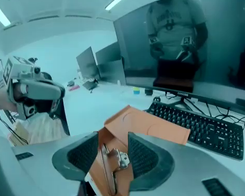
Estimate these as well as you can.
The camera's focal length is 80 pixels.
how far between the container at x=145, y=124 and the spot at x=122, y=40
[cm]
Answer: approximately 39.5 cm
how far between the spot at x=119, y=88 and the spot at x=98, y=23
[cm]
Answer: approximately 417.0 cm
how far between the spot at x=168, y=131 and the spot at x=81, y=107
[cm]
Answer: approximately 57.2 cm
how far between the spot at x=80, y=33 and the spot at x=152, y=36
[cm]
Answer: approximately 375.9 cm
Which lies at a shorter distance from the camera: the spot at x=80, y=33 or the container at x=145, y=124?
Answer: the container at x=145, y=124
So how far away from us is the spot at x=122, y=40 in this picture (cm)?
Answer: approximately 34.6 cm
Estimate the camera's range to the spot at x=168, y=131. [cm]
Answer: approximately 21.1 cm
